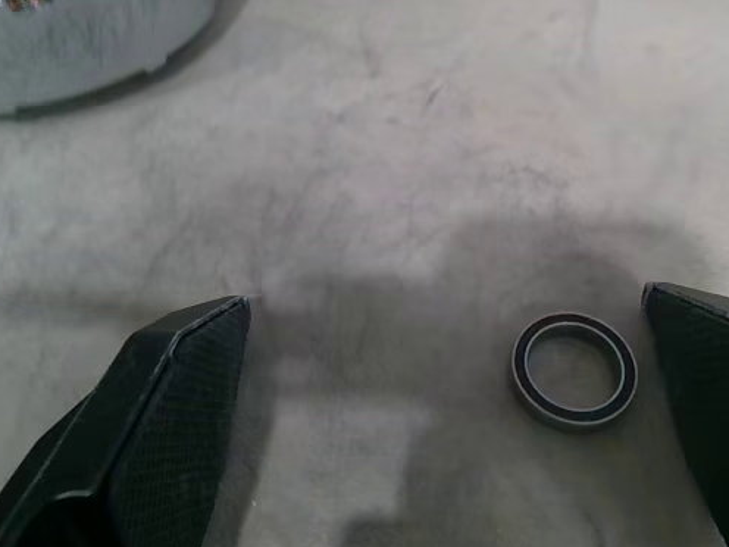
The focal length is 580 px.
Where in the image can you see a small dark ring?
[573,371]

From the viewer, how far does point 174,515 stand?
7.1cm

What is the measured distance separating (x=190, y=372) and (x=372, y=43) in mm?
112

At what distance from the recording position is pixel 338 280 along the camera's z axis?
4.54 inches

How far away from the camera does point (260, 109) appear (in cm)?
14.3

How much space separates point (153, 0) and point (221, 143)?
3.9 cm

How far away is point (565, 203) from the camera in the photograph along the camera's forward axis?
0.122m

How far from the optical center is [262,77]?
5.91 inches

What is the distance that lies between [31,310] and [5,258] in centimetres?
1.6

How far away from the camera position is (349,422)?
100mm

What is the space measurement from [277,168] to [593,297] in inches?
2.87

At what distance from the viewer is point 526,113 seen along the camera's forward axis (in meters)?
0.138

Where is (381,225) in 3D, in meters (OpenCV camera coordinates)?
(0.004, -0.010, 0.121)

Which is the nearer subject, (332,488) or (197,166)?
(332,488)

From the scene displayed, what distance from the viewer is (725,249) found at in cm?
11.4

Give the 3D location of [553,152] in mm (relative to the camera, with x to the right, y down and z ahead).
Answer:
(43, -28, 131)
